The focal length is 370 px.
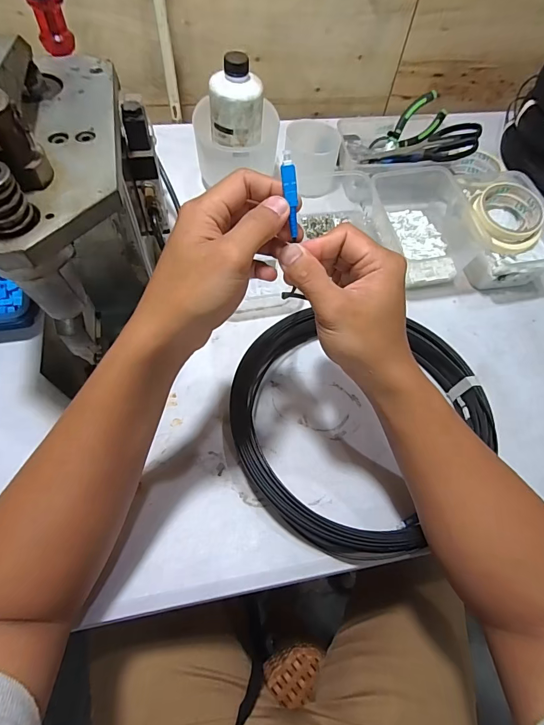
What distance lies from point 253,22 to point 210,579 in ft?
2.86

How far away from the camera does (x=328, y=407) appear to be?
0.44m

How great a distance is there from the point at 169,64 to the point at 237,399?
59.5cm

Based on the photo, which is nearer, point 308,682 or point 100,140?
point 100,140

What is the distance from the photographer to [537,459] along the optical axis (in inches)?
16.38

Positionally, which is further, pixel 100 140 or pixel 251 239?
pixel 100 140

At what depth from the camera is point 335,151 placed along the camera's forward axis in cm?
59.9

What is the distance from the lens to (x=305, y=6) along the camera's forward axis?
69.5 centimetres

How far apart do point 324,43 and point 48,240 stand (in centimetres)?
76.3

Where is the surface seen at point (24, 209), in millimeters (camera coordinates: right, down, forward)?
(-158, -96, 246)

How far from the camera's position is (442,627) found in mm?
438

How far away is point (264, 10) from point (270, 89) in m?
0.12

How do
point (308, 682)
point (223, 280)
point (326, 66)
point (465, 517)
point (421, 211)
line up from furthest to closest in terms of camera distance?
1. point (326, 66)
2. point (421, 211)
3. point (308, 682)
4. point (465, 517)
5. point (223, 280)

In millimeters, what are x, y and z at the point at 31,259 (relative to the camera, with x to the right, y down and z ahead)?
(-155, -65, 247)

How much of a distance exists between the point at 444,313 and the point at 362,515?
30.4cm

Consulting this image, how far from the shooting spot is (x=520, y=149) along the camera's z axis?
0.66 metres

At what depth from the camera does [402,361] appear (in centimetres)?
27.8

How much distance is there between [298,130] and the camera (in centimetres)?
59.7

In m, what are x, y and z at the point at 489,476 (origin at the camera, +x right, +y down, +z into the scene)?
(0.166, 0.089, 0.280)

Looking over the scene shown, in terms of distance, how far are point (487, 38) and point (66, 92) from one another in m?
0.86

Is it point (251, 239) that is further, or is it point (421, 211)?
point (421, 211)

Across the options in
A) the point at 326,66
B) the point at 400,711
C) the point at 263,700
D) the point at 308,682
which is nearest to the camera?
the point at 400,711

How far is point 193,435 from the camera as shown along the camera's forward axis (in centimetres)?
41.3
